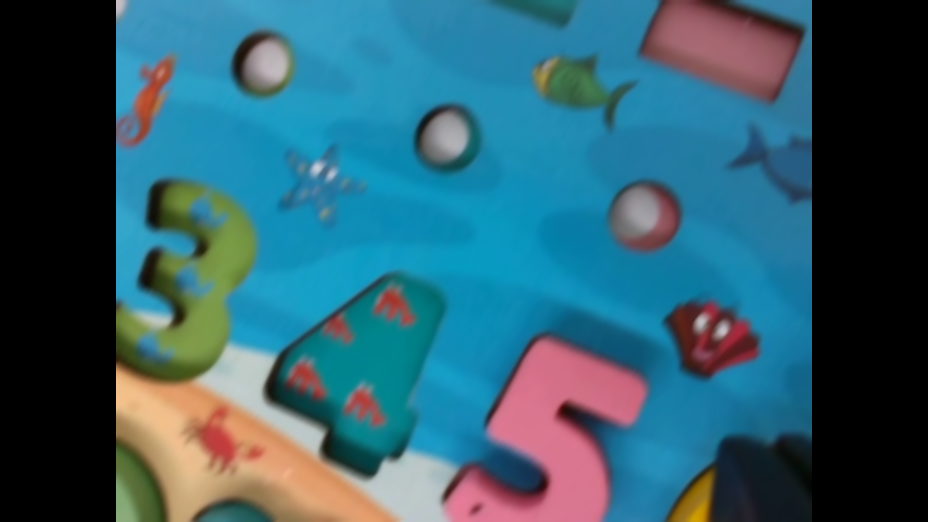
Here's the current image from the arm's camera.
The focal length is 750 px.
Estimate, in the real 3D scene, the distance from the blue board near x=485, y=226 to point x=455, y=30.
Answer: roughly 39 mm
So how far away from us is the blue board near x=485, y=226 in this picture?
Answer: roughly 148 mm
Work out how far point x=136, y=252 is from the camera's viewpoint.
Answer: roughly 159 mm
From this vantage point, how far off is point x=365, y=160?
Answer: roughly 151 mm
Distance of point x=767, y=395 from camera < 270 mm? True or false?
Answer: true
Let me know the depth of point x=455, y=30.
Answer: roughly 149 mm
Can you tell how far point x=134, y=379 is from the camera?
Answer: roughly 159 mm
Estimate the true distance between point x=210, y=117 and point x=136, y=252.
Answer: roughly 32 mm
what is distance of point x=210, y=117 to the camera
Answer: roughly 156 mm
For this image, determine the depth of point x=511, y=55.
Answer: roughly 148 mm
